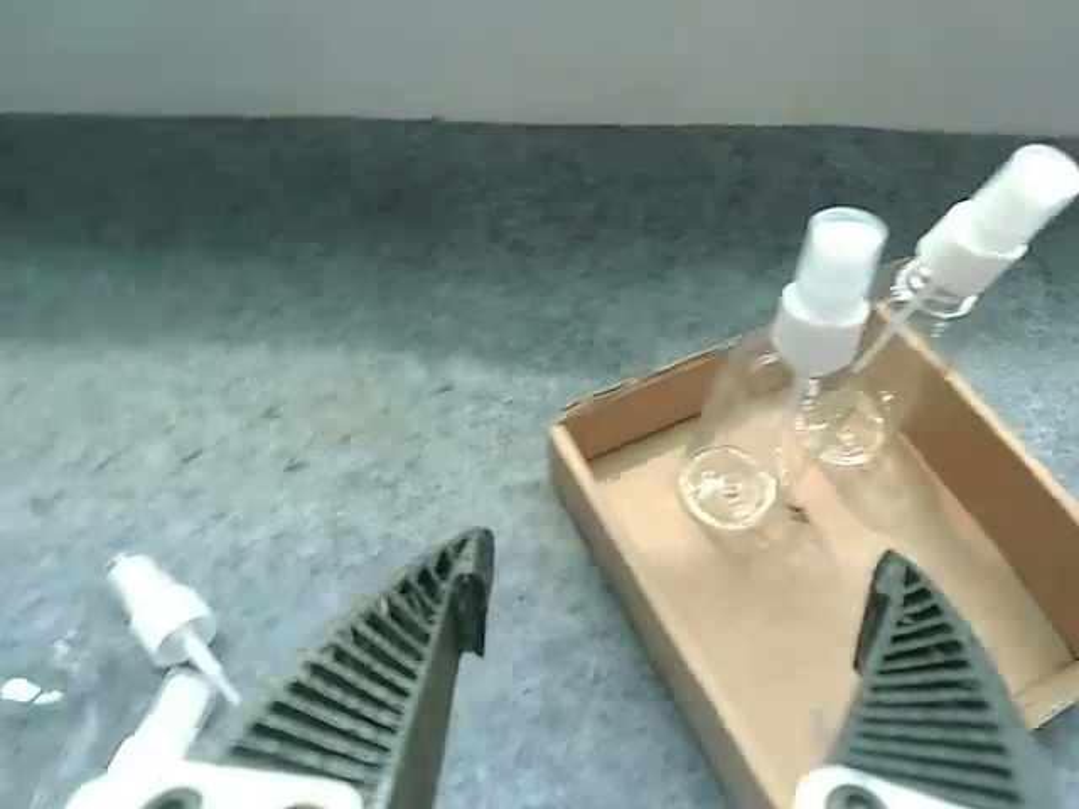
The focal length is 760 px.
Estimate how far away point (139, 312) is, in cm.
34.1
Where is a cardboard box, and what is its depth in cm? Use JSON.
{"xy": [747, 627], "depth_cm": 28.0}
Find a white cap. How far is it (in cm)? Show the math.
Pixel: (821, 316)
Edges: (803, 374), (855, 210)
Apparent span = √((855 - 803)² + (374 - 210)²) = 172 px
Physical span ≈ 4.8 cm
Depth = focal length × physical span / apparent span = 760 × 4.8 / 172 = 21.2 cm
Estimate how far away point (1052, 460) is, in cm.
32.6
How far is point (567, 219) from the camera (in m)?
0.384
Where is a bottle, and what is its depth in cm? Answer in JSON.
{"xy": [987, 231], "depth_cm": 21.0}
